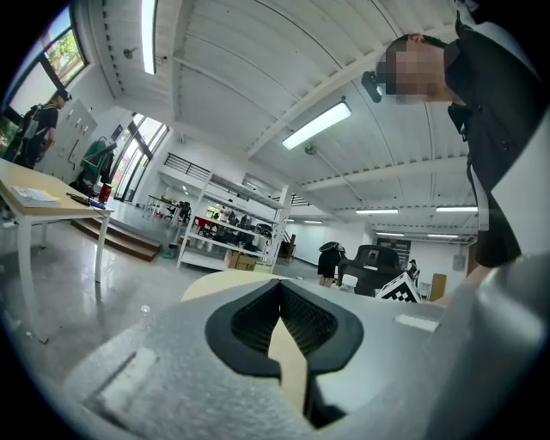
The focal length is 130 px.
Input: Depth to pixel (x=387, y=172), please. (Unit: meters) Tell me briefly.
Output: Close to 1.95 m.
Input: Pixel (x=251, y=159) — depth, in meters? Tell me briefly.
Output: 3.09 m.
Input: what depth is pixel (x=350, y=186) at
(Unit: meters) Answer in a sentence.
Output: It's roughly 2.83 m from the lens.
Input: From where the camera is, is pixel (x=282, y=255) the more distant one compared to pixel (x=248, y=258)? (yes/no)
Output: Yes
